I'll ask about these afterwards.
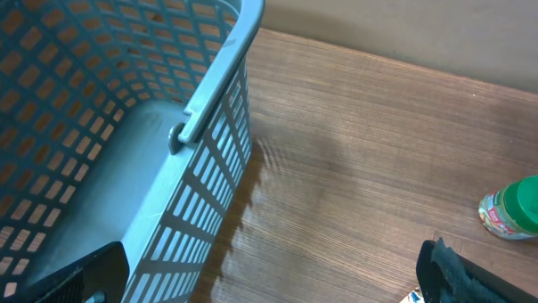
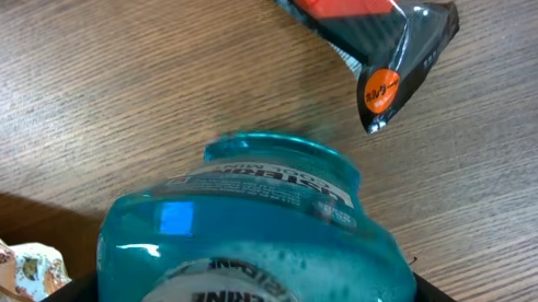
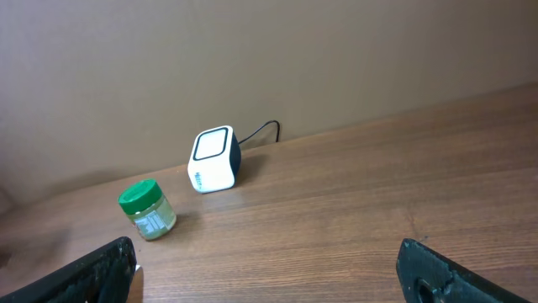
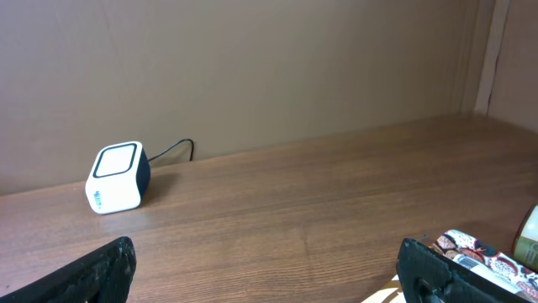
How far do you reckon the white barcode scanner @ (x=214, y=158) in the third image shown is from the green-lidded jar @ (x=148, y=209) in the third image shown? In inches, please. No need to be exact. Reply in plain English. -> Measured in 3D, the distance from the white barcode scanner @ (x=214, y=158) in the third image shown to the green-lidded jar @ (x=148, y=209) in the third image shown is 6 inches.
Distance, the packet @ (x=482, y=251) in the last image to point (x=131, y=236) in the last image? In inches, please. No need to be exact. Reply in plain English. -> A straight line from the packet @ (x=482, y=251) in the last image to point (x=131, y=236) in the last image would be 18 inches long.
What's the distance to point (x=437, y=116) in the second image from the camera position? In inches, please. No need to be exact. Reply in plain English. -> Seen from the camera, point (x=437, y=116) in the second image lies at a depth of 8 inches.
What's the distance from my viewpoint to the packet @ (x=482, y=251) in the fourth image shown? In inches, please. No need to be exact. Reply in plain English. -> The depth of the packet @ (x=482, y=251) in the fourth image shown is 11 inches.
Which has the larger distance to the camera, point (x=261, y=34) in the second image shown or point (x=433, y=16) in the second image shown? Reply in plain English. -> Looking at point (x=261, y=34) in the second image shown and point (x=433, y=16) in the second image shown, the one further back is point (x=261, y=34) in the second image shown.
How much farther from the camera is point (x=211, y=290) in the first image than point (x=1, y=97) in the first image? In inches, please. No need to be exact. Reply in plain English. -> Seen from the camera, point (x=211, y=290) in the first image lies further off than point (x=1, y=97) in the first image by about 3 inches.
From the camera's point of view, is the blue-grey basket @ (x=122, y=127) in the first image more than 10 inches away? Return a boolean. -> true
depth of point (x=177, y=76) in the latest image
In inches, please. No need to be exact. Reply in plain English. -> Point (x=177, y=76) in the latest image has a depth from the camera of 22 inches.
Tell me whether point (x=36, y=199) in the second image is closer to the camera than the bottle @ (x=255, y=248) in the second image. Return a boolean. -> false
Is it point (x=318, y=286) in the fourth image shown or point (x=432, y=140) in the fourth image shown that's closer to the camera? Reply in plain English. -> Between point (x=432, y=140) in the fourth image shown and point (x=318, y=286) in the fourth image shown, the nearer to the camera turns out to be point (x=318, y=286) in the fourth image shown.
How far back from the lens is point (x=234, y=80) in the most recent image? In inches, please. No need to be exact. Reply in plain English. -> The distance between the lens and point (x=234, y=80) in the most recent image is 23 inches.
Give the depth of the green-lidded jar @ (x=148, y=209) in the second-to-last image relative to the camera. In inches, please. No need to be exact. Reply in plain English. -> The camera is separated from the green-lidded jar @ (x=148, y=209) in the second-to-last image by 17 inches.
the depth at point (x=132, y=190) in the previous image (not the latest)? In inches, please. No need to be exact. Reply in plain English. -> Along the camera's viewing axis, point (x=132, y=190) in the previous image (not the latest) is 18 inches out.
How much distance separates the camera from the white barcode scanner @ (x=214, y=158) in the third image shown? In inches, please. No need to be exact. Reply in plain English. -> The range from the camera to the white barcode scanner @ (x=214, y=158) in the third image shown is 20 inches.
